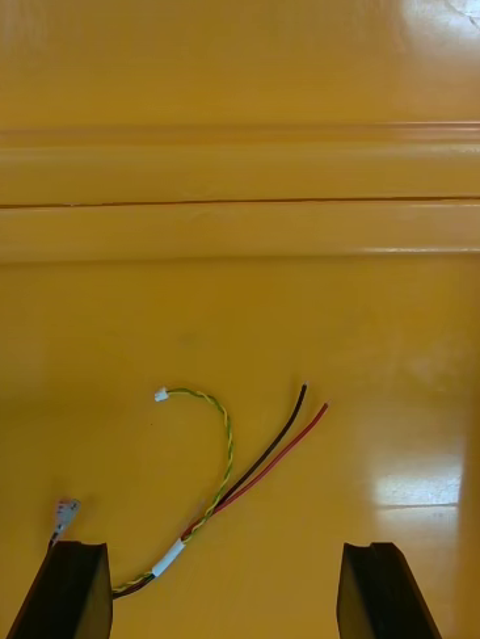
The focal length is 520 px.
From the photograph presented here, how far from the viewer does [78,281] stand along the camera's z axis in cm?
20.8

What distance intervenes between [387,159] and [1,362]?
174 millimetres

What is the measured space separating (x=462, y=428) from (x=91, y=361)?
0.171m

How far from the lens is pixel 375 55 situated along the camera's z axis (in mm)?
186

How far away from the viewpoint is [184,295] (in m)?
0.213

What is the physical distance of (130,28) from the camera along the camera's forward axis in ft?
0.585

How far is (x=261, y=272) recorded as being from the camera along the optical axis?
21.1cm

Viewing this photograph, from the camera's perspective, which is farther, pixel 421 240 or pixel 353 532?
pixel 353 532

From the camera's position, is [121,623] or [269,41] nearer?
[269,41]

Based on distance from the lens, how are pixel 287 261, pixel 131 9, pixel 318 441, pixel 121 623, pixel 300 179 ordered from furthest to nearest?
pixel 121 623
pixel 318 441
pixel 287 261
pixel 131 9
pixel 300 179

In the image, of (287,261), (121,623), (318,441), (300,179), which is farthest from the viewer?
(121,623)

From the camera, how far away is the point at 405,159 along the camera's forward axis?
13.7 centimetres

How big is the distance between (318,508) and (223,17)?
21.6cm

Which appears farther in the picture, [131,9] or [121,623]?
[121,623]

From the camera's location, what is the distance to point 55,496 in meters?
0.242

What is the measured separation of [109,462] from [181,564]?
2.71 inches

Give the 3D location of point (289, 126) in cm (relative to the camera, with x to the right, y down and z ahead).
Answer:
(1.8, -7.2, 19.2)

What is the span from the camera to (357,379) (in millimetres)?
231

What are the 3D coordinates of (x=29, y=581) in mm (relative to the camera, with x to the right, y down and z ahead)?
(-106, 132, 260)

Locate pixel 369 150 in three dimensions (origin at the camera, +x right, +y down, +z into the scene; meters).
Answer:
(0.034, -0.045, 0.136)

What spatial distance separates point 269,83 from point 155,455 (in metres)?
0.165

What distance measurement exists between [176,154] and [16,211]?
4.6 cm

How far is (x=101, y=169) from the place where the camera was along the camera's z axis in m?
0.134
